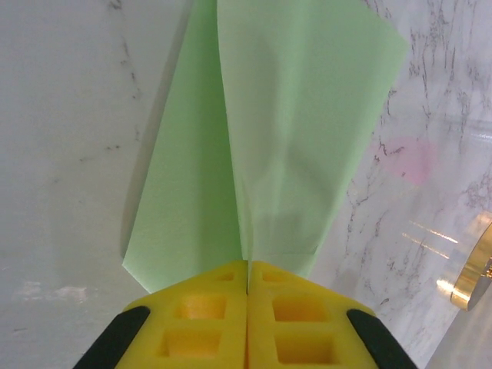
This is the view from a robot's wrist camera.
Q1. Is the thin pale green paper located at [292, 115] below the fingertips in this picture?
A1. No.

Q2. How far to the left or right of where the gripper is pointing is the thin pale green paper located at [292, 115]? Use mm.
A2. Looks like 16 mm right.

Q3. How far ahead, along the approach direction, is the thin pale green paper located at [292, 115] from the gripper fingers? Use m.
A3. 0.042 m.

